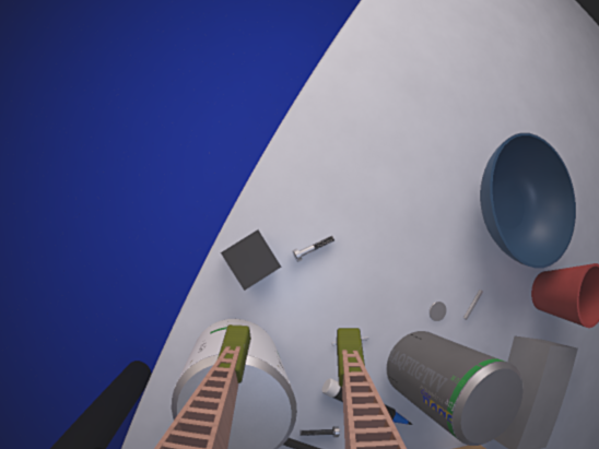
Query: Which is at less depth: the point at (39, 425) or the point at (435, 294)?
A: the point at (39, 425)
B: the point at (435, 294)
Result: B
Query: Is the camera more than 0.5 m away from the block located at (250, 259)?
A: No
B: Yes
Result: A
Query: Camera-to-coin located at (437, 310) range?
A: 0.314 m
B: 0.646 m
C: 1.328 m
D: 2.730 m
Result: A
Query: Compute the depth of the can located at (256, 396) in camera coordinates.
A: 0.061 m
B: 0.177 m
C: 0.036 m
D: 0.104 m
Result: B
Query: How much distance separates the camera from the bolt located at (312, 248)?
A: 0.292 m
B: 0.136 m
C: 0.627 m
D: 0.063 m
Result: A
